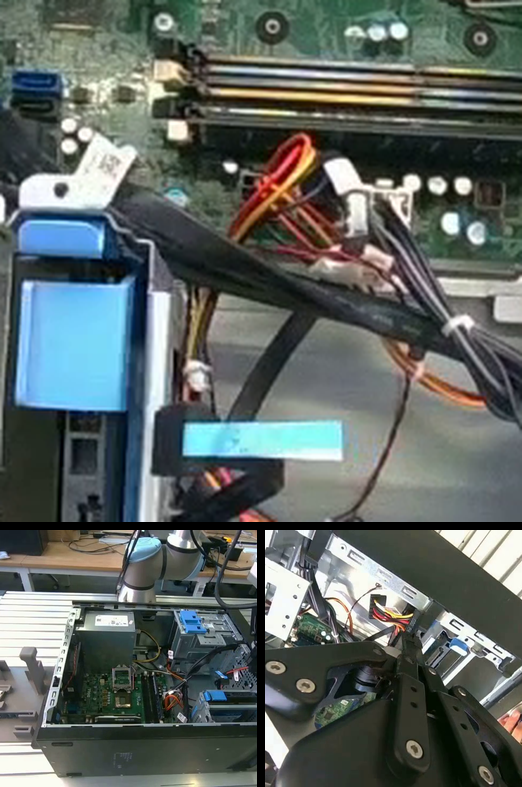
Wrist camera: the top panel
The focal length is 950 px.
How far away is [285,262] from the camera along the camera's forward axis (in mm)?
289

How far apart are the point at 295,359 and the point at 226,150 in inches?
3.14

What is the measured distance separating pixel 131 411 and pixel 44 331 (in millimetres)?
26

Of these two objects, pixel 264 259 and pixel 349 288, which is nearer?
pixel 264 259

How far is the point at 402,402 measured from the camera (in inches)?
13.54

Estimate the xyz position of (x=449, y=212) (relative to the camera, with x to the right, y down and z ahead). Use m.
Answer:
(0.066, -0.016, 0.334)

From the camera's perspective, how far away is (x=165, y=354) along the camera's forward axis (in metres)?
0.204

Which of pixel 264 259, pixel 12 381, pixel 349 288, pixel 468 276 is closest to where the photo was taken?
pixel 12 381

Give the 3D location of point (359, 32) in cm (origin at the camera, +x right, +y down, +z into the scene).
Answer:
(3.5, -8.1, 35.0)

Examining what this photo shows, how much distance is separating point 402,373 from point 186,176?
0.107 m

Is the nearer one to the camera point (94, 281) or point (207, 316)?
point (94, 281)

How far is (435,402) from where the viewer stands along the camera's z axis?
1.144 ft

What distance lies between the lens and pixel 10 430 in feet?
0.636

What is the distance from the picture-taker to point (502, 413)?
28.1cm

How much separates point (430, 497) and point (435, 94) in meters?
0.145

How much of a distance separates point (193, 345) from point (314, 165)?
64 mm

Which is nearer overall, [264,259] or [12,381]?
[12,381]

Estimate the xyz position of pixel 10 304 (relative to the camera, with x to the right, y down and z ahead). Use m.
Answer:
(-0.052, 0.009, 0.197)

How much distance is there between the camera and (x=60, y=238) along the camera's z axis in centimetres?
19.2

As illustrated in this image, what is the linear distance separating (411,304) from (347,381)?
0.206 ft

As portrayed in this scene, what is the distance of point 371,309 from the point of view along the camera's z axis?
11.26 inches

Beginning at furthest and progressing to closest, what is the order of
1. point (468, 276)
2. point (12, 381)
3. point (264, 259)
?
point (468, 276) → point (264, 259) → point (12, 381)

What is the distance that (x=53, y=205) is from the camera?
195mm
